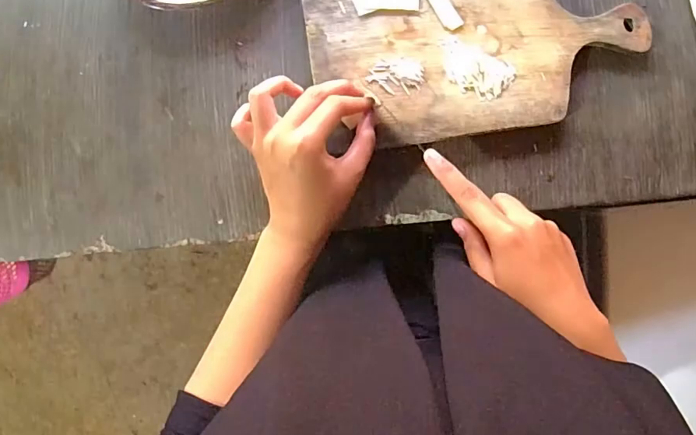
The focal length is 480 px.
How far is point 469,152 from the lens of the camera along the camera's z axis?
1.294 ft

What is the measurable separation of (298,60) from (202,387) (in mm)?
285

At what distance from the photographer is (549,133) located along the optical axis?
391mm

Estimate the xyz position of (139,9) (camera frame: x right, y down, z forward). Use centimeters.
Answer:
(-20.3, -19.6, 39.9)

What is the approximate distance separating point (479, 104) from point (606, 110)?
12.6cm

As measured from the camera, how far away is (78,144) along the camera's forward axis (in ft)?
1.341

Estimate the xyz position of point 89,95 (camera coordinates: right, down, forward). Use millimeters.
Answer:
(-249, -115, 404)

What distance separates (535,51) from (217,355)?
1.207ft

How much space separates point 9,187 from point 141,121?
0.180m

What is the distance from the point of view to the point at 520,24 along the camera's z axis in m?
0.373

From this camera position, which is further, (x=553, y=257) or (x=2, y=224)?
(x=2, y=224)

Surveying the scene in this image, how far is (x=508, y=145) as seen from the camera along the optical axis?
0.394 metres

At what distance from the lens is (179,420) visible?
362 millimetres

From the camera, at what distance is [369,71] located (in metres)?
0.379

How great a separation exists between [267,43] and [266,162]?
11.8cm

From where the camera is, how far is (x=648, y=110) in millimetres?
385

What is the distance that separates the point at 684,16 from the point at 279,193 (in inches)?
17.26

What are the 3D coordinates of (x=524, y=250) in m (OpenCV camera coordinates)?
(0.116, 0.022, 0.303)

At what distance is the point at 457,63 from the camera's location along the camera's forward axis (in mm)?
376
